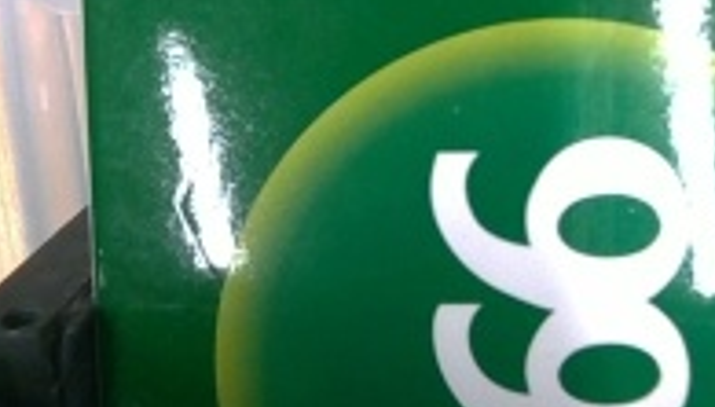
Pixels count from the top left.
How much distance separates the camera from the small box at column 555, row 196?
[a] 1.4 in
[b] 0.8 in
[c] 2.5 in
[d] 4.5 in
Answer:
[c] 2.5 in
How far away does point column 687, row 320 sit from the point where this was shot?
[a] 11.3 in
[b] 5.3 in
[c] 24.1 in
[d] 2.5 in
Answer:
[d] 2.5 in
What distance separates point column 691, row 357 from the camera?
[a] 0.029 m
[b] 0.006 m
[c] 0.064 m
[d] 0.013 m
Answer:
[c] 0.064 m
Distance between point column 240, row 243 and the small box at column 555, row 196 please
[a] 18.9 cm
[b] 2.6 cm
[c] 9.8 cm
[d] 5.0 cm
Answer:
[b] 2.6 cm
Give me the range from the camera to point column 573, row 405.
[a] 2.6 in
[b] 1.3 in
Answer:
[a] 2.6 in
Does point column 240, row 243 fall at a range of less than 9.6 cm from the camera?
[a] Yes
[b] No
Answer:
[a] Yes
